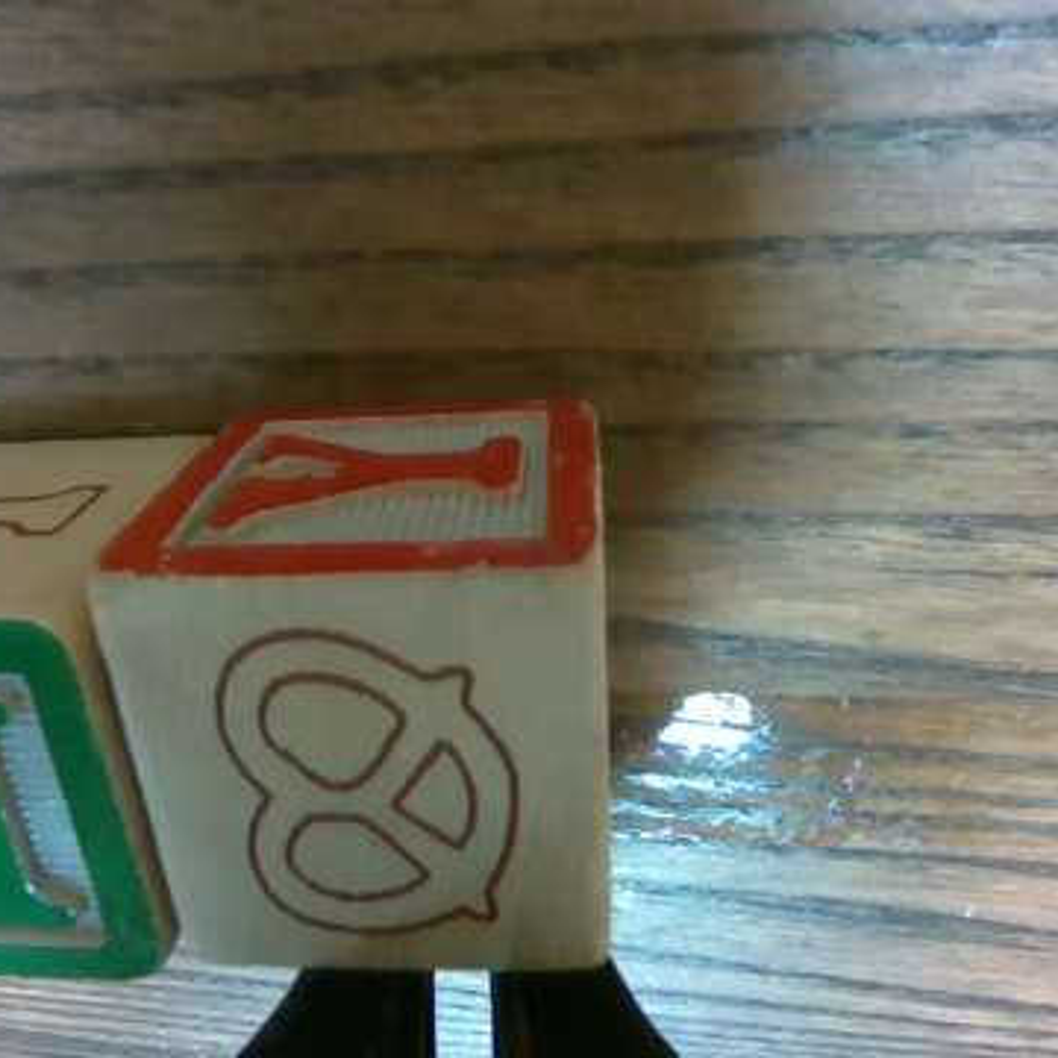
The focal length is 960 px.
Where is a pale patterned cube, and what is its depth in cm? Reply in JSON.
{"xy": [354, 583], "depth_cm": 5.2}
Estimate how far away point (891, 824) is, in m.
0.09
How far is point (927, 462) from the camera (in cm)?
7.8
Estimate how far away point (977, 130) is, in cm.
6.7
